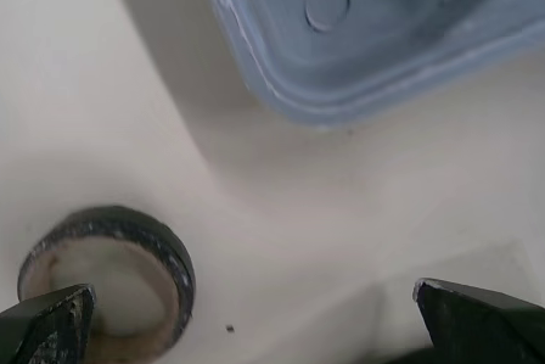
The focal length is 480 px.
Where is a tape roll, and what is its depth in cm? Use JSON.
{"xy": [108, 286], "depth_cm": 10.8}
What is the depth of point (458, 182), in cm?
9.8
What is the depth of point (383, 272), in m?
0.109
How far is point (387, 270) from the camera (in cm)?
10.9
